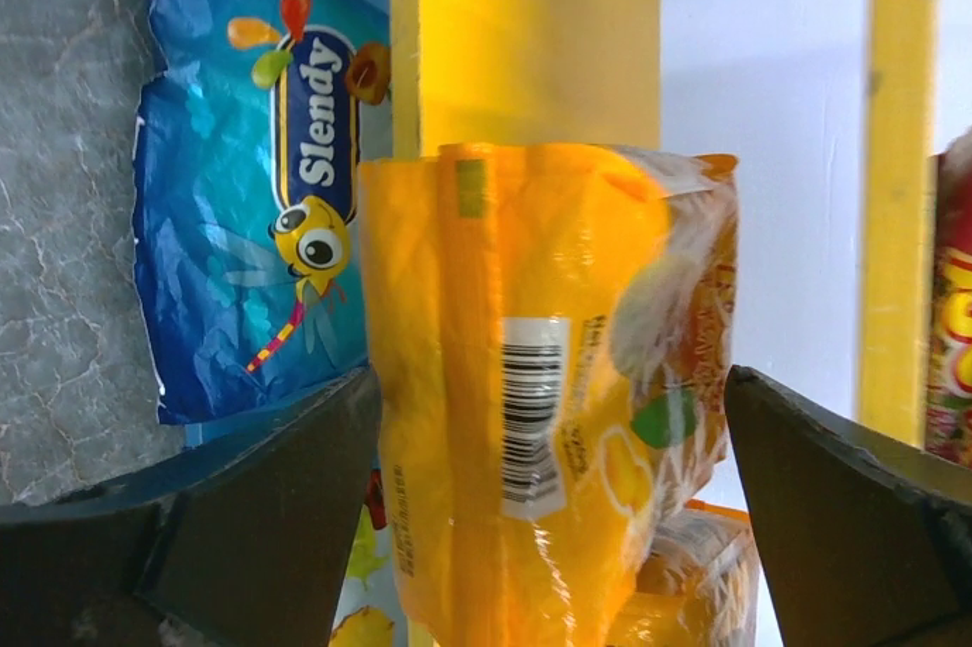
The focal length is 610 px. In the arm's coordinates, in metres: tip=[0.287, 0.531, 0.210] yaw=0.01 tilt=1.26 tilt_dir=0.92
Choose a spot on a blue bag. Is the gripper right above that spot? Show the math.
Blue bag: at (264, 112)
Going straight down, the gripper lands at: (551, 379)
Gap right in the picture ~ 0.036 m, after correcting for the viewing angle (in raw pixels, the point is left of the landing spot)
Gap up in the picture ~ 0.096 m
Picture right, in the arm's axes = (cos(yaw), sin(yaw)) = (cos(0.01), sin(0.01)) = (1.000, 0.010)
Picture up, in the arm's axes = (-sin(yaw), cos(yaw)) = (-0.010, 1.000)
Move = gap right * picture right + gap up * picture up = 0.036 * (1.000, 0.010) + 0.096 * (-0.010, 1.000) = (0.035, 0.096) m
Goal = tip + move = (0.287, 0.531) + (0.035, 0.096) = (0.322, 0.627) m
Length of the move = sqrt(0.035**2 + 0.096**2) = 0.102 m
Lined up (within 0.02 m)? 0.102 >= 0.02, so no
